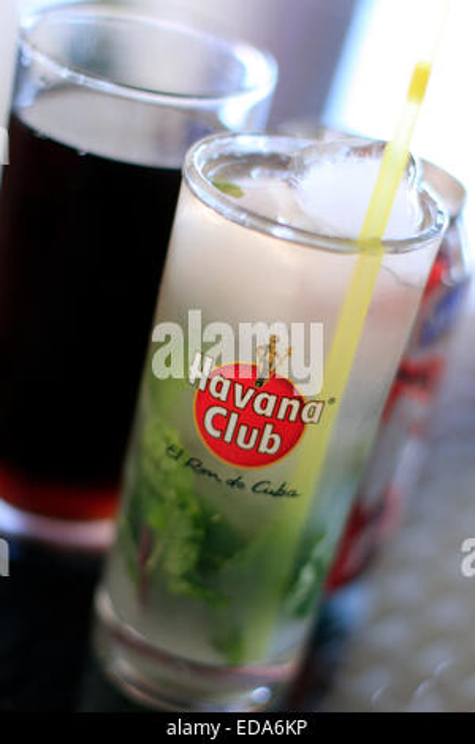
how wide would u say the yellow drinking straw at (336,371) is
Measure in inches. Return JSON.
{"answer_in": 0.2}

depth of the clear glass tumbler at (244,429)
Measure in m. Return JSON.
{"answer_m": 0.394}

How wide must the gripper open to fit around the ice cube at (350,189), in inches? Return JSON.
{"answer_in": 1.3}

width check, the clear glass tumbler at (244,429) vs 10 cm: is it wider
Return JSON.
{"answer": false}

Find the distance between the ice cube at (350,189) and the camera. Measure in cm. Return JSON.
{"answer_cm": 39.5}

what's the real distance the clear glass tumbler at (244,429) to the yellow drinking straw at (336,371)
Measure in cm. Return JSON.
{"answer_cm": 2.7}

